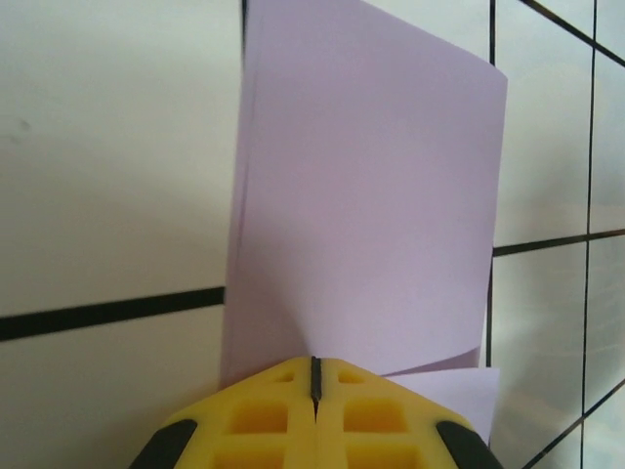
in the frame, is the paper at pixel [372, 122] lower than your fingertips no
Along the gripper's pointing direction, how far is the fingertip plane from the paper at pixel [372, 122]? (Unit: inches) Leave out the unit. 1.6
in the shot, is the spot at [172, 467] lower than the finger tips yes
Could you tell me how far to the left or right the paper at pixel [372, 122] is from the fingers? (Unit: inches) 0.6 to the right
